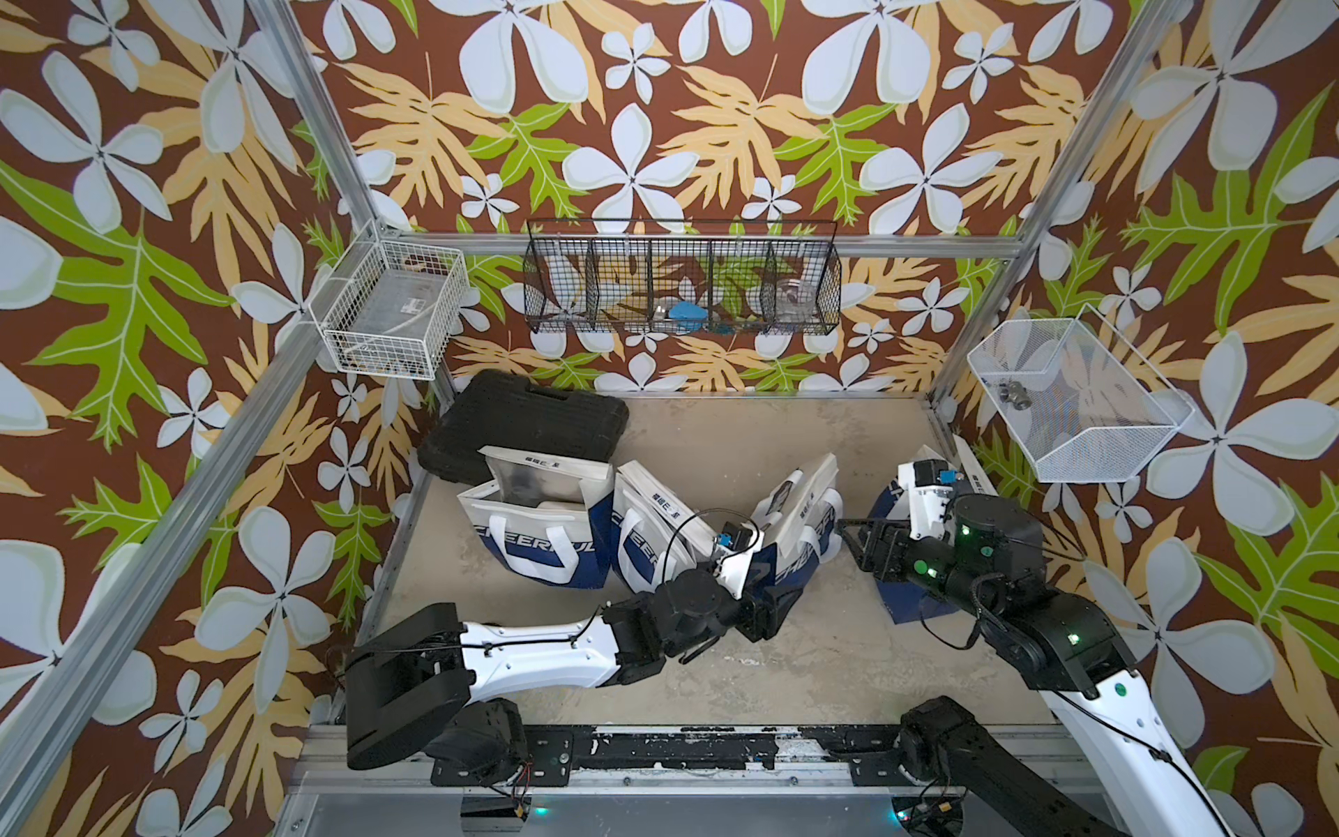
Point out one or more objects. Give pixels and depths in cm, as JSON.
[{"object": "black base rail", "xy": [816, 755], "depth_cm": 77.3}, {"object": "blue object in basket", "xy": [687, 314], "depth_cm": 96.1}, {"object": "black wire basket", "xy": [621, 277], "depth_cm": 99.6}, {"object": "white mesh basket", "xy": [1078, 404], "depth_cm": 83.5}, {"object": "small dark object in mesh basket", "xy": [1014, 392], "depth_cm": 86.4}, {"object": "white wire basket", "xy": [389, 307], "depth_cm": 86.4}]
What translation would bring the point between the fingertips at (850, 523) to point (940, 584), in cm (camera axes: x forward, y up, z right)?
-12.9, -4.6, 5.1
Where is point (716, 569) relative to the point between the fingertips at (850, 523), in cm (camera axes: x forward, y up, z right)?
-2.5, -5.5, -18.1
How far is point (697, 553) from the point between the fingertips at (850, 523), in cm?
20.9
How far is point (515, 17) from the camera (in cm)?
70.3
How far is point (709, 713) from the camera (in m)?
0.802
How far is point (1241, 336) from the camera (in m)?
0.594
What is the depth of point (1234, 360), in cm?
59.9
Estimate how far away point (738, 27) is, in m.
0.709
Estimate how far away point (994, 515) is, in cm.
48.2
